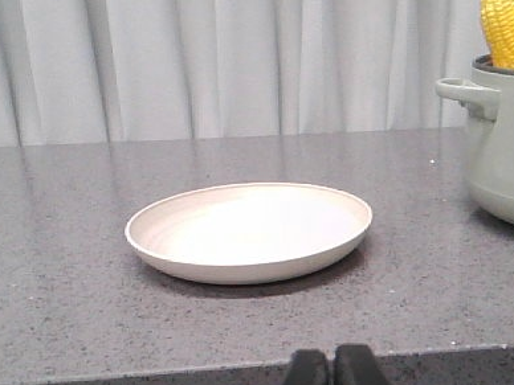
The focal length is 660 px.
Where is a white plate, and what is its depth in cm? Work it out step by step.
Pixel: (239, 233)
Edges: (125, 233), (364, 233)
Size in pixels = 364 - 125 = 239 px
Actual size ~ 18.6 cm
Depth = focal length * actual size / size in pixels = 660 * 18.6 / 239 = 51.4 cm
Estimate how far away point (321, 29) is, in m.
0.927
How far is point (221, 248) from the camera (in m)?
0.532
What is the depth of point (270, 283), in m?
0.476
